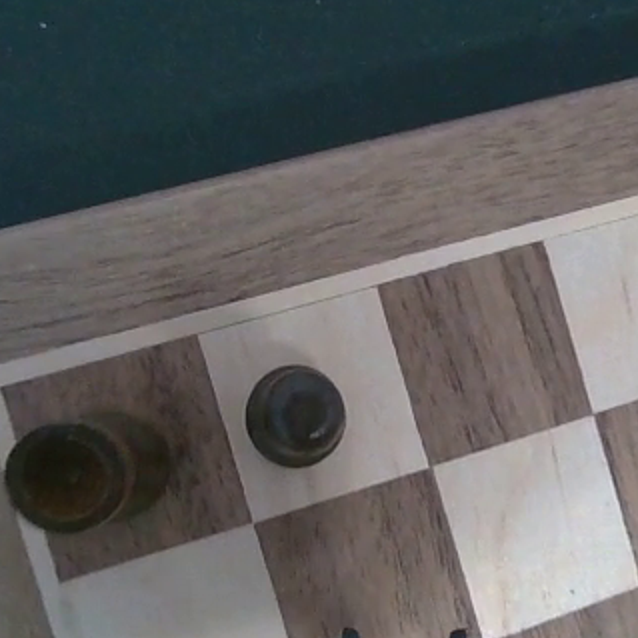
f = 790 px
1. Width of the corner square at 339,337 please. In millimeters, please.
29
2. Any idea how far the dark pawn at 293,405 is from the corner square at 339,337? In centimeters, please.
3.0
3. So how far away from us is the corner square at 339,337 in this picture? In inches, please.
5.0
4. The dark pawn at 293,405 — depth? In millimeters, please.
99
